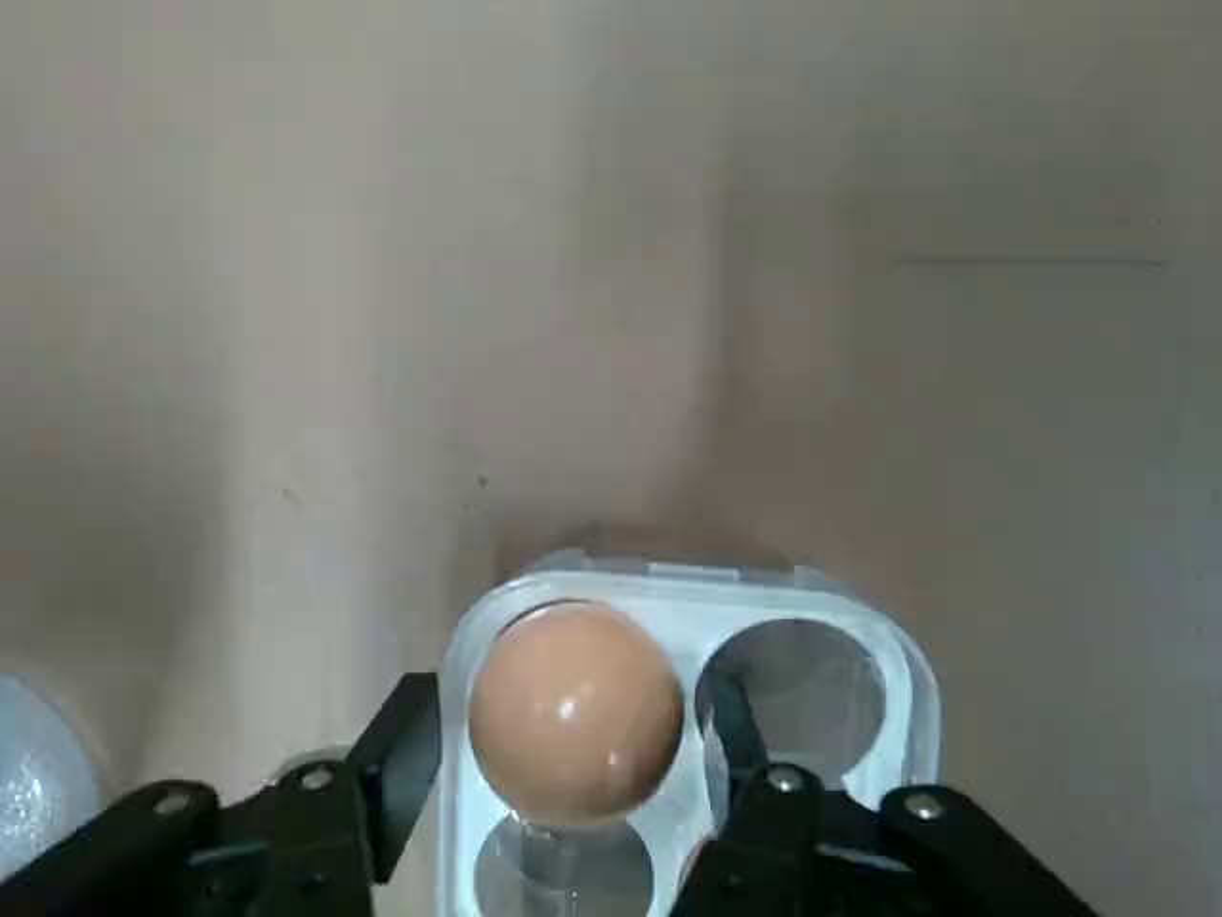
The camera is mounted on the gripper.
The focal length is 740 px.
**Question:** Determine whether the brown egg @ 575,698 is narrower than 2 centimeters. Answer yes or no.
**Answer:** no

